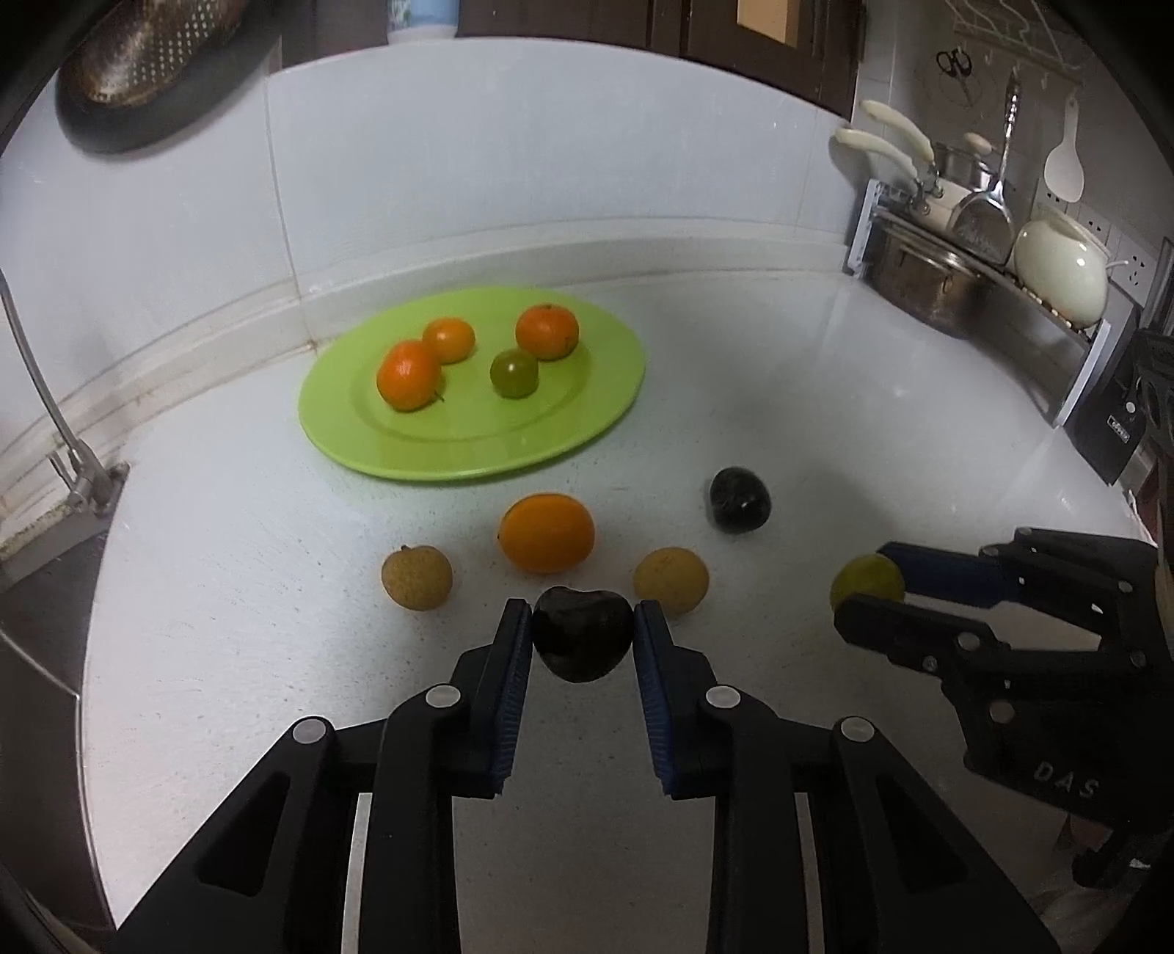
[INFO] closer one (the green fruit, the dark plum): the dark plum
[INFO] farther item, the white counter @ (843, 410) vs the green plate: the white counter
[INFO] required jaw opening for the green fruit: 29 millimetres
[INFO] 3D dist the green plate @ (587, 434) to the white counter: 197 millimetres
